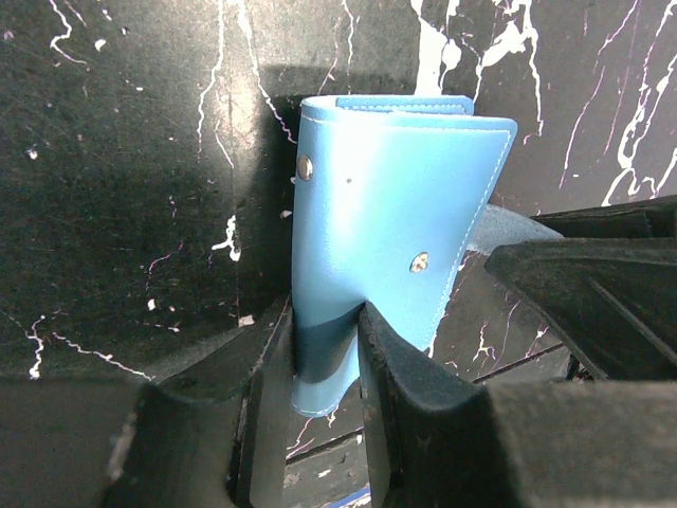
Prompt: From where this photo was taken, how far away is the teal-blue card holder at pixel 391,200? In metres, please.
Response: It's 0.12 m away.

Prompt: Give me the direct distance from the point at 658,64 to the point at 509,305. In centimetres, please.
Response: About 13 cm.

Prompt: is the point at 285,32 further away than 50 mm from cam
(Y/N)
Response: Y

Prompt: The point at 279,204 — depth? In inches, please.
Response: It's about 5 in away.

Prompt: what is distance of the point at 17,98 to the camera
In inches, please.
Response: Around 3 in.

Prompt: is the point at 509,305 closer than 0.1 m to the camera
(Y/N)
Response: N

